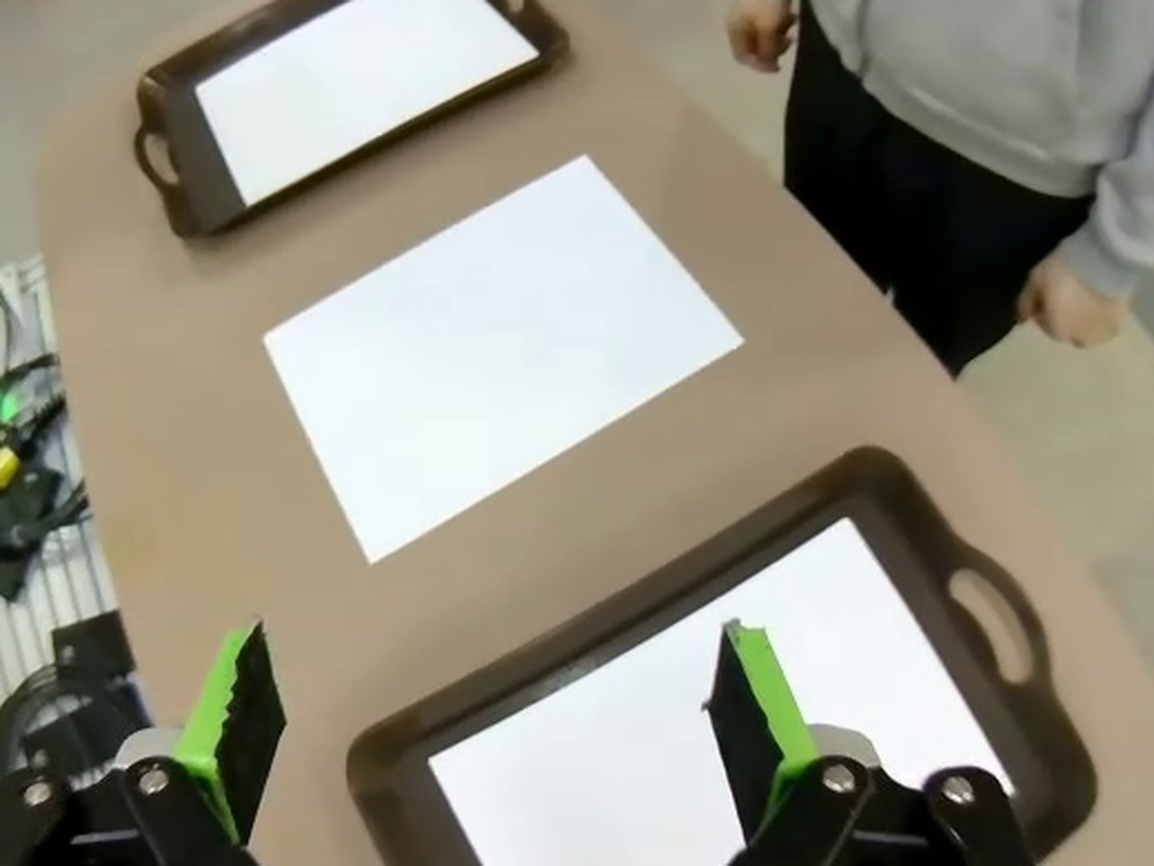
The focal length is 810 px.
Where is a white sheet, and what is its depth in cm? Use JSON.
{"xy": [515, 334], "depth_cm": 50.7}
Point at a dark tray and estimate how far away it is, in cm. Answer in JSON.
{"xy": [200, 194], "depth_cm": 61.9}
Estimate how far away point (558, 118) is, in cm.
56.9
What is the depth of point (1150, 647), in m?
0.89
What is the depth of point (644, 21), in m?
1.67
